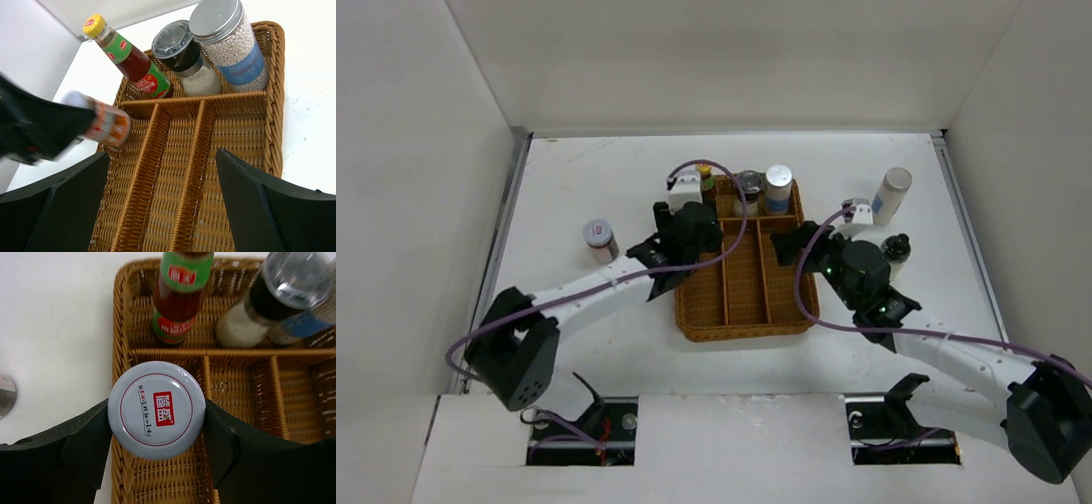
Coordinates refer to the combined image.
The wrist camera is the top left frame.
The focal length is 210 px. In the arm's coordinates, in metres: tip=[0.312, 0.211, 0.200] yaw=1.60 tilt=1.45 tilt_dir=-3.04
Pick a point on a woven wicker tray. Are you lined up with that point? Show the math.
Woven wicker tray: pixel (178, 158)
Where the gripper would land if lowered vertically: (230, 200)
Gap right in the picture ≈ -0.073 m
Gap up in the picture ≈ 0.075 m
Picture right, in the arm's axes = (cos(yaw), sin(yaw)) = (cos(1.60), sin(1.60)) = (-0.029, 1.000)
Picture up, in the arm's axes = (-sin(yaw), cos(yaw)) = (-1.000, -0.029)
Move = gap right × picture right + gap up × picture up = -0.073 × (-0.029, 1.000) + 0.075 × (-1.000, -0.029) = (-0.073, -0.075) m
Target = tip + move = (0.312, 0.211) + (-0.073, -0.075) = (0.239, 0.136) m
Distance to move = √((-0.073)² + (-0.075)²) = 0.105 m
Lined up (within 0.02 m)? 0.105 ≥ 0.02, so no
